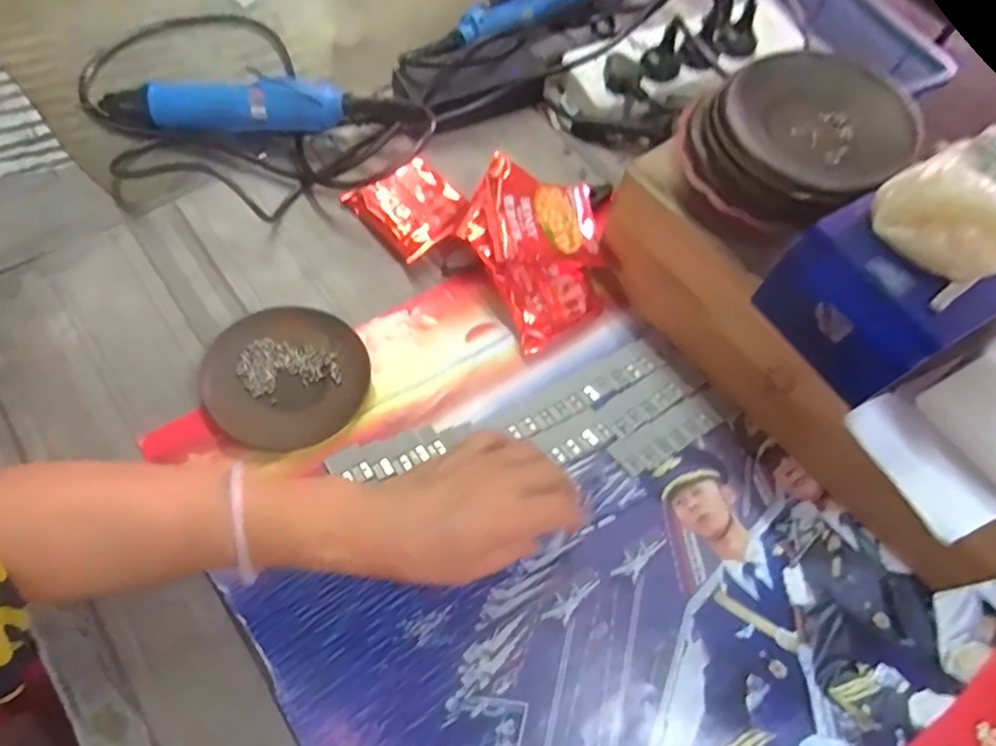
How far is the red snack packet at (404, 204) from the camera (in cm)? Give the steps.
Edge pixels: (351, 190), (421, 258)
Real size ≈ 8.1 cm
Size in pixels = √((421 - 351)² + (258 - 190)²) = 98 px
Focal length ≈ 630 px
Distance from the camera = focal length × real size / size in pixels = 630 × 8.1 / 98 = 52.1 cm
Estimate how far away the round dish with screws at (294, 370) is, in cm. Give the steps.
Edge pixels: (198, 379), (370, 379)
Real size ≈ 12.5 cm
Size in pixels = 370 - 198 = 172 px
Distance from the camera = focal length × real size / size in pixels = 630 × 12.5 / 172 = 45.8 cm
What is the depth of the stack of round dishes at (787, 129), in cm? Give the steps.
Edge pixels: (682, 139), (921, 139)
Real size ≈ 15.0 cm
Size in pixels = 921 - 682 = 239 px
Distance from the camera = focal length × real size / size in pixels = 630 × 15.0 / 239 = 39.5 cm
